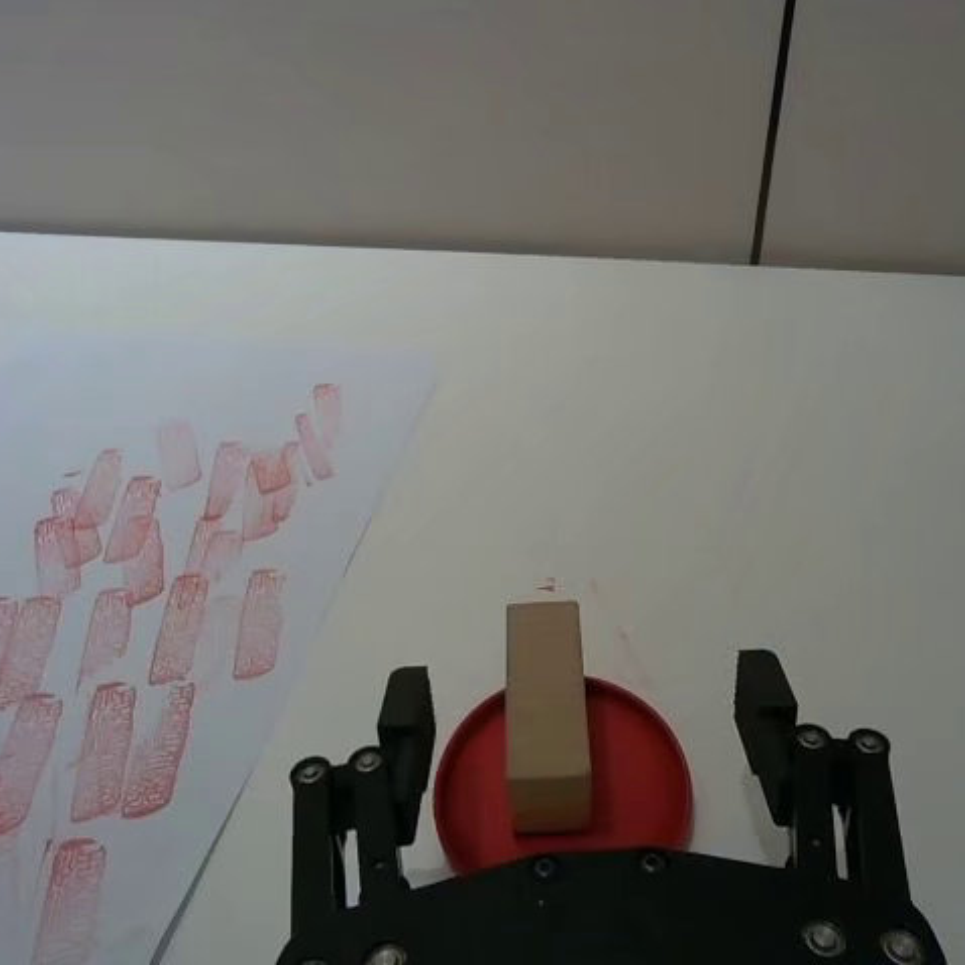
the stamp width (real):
17 millimeters
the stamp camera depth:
176 millimeters
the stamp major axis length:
54 millimeters
